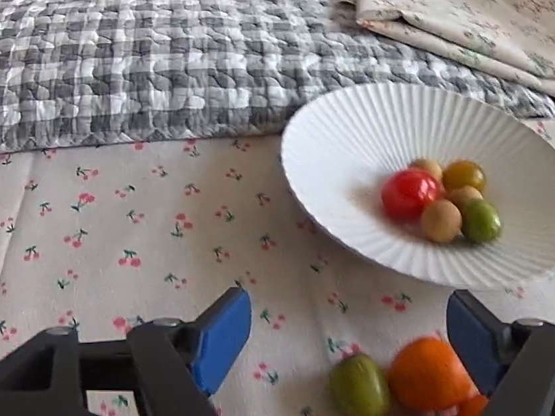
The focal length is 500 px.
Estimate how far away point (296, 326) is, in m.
0.26
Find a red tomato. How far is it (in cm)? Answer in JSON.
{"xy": [409, 192], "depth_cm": 32.0}
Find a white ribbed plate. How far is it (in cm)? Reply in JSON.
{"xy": [354, 135], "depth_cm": 37.4}
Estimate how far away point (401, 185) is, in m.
0.32
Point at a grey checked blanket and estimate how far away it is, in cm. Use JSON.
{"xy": [120, 39], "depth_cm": 37.2}
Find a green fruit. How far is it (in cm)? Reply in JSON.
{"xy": [357, 381], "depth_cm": 21.8}
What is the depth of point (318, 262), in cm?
30.1
